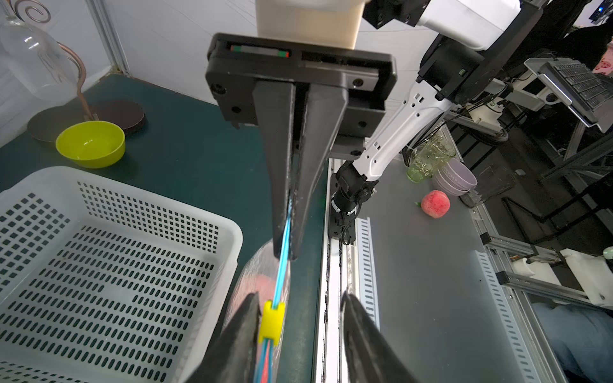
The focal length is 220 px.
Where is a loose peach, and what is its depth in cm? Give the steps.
Position in the image: (434, 203)
Edges: (426, 213), (445, 194)
Apparent span = sqrt((445 - 426)^2 + (213 - 194)^2) = 27 px
Physical span: about 7.5 cm
Distance = focal length * physical span / apparent span = 220 * 7.5 / 27 = 61.1 cm
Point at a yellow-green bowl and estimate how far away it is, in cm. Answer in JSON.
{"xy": [92, 142], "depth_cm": 49.0}
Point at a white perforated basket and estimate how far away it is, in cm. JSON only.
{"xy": [218, 228], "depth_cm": 38.2}
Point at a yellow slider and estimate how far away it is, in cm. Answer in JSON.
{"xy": [272, 319], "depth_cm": 8.7}
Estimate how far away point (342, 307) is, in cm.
44.4
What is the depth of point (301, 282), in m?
0.455
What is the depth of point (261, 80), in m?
0.109
